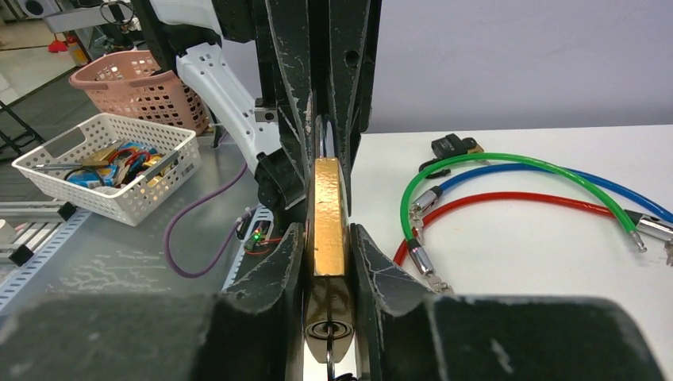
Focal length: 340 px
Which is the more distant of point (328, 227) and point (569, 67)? point (569, 67)
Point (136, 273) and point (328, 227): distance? approx. 53.9 cm
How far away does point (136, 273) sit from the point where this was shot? approx. 53.3 cm
